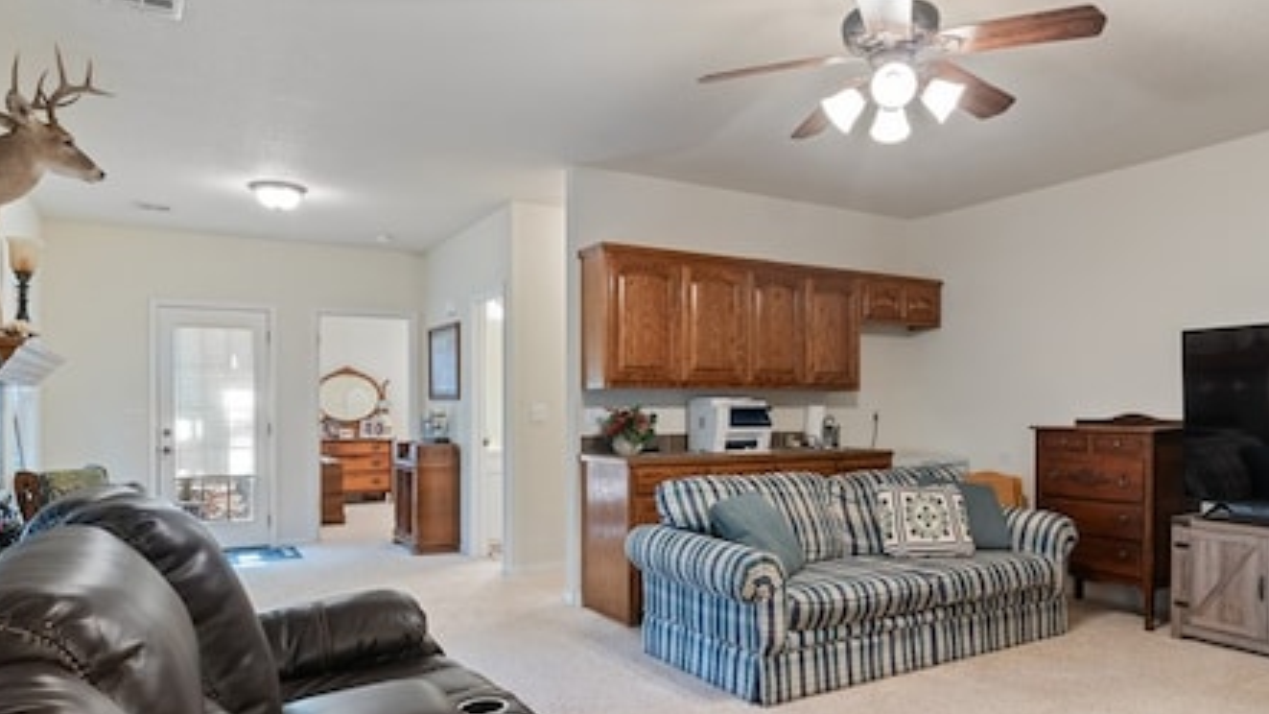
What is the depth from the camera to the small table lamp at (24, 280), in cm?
378.1
